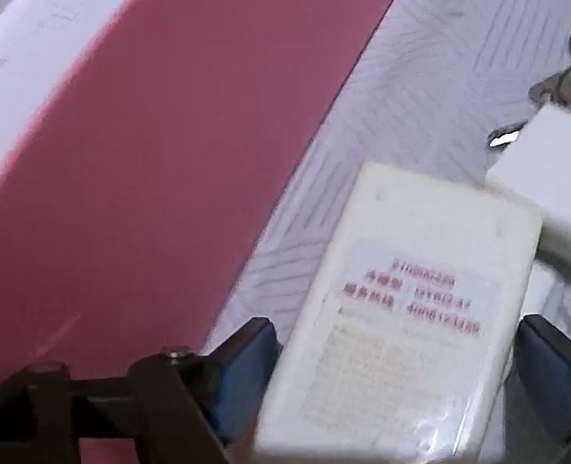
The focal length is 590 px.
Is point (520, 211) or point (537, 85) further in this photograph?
point (537, 85)

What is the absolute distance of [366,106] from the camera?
21.0 cm

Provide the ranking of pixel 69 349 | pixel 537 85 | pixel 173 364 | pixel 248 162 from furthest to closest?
1. pixel 537 85
2. pixel 248 162
3. pixel 69 349
4. pixel 173 364

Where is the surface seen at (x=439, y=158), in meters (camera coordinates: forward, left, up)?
(0.196, -0.052, 0.025)

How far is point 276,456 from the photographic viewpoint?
0.13m

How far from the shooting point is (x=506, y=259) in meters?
0.14

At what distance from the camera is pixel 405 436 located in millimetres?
131

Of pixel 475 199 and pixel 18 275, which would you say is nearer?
pixel 18 275

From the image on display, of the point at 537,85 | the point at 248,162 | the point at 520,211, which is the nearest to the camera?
the point at 520,211

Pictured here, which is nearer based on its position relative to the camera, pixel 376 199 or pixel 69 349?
pixel 69 349

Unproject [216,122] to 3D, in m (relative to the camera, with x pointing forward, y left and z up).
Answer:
(0.146, 0.017, 0.027)

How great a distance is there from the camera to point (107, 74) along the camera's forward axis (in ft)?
0.35

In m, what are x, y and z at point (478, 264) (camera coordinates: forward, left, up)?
(0.145, -0.048, -0.008)

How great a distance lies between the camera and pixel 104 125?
0.11 metres

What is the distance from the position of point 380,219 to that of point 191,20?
70mm

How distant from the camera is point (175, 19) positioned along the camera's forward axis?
116 mm

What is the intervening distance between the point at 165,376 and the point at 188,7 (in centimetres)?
7.3

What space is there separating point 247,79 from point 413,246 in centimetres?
6.1

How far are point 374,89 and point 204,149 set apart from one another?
0.09m

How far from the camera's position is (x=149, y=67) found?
11.5cm

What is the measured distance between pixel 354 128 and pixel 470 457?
4.77 inches

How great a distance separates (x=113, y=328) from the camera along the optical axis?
0.13 metres

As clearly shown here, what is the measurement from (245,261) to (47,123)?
4.00 inches
